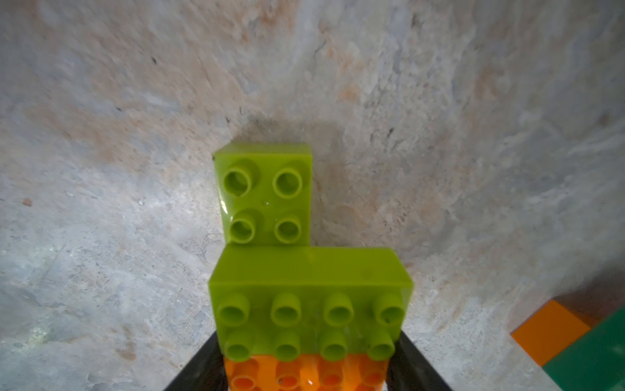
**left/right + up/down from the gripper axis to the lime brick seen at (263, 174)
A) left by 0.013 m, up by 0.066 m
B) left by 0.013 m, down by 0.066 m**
A

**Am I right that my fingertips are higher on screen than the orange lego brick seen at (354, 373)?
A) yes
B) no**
A

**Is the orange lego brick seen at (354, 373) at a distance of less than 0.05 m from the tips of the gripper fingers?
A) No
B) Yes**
B

